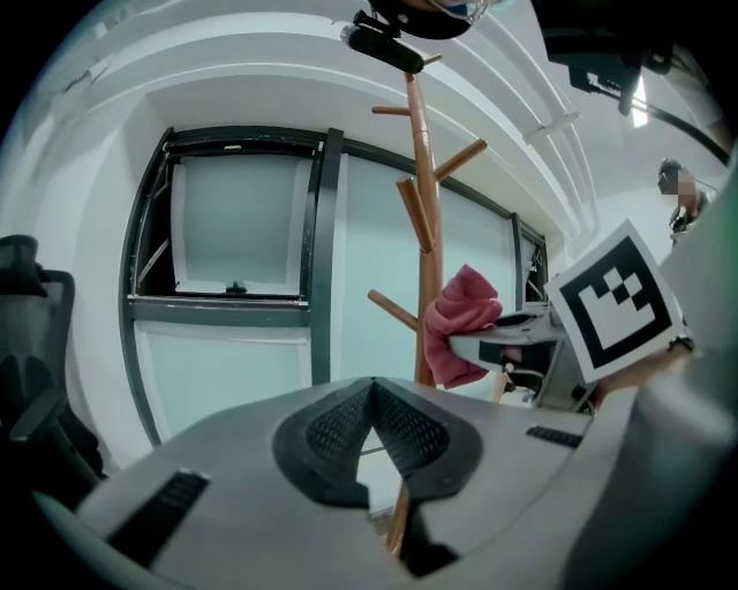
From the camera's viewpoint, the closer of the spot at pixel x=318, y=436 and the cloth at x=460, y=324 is the spot at pixel x=318, y=436.
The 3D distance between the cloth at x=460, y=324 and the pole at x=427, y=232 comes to 10.8 cm.
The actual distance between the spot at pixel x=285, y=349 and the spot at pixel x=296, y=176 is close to 68.6 cm.
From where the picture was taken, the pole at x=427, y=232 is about 18.7 cm away.
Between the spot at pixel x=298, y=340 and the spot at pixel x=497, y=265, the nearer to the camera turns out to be the spot at pixel x=298, y=340.
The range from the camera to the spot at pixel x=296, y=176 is 60.3 cm.
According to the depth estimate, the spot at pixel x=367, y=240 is 73.5 cm from the camera.
